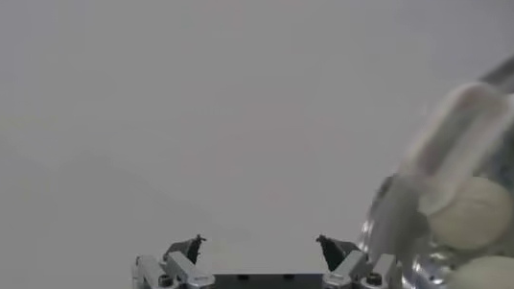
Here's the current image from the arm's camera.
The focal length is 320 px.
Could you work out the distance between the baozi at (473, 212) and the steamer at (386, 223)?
about 7.8 centimetres
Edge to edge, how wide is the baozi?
about 5.0 centimetres
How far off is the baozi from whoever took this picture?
about 29.6 centimetres
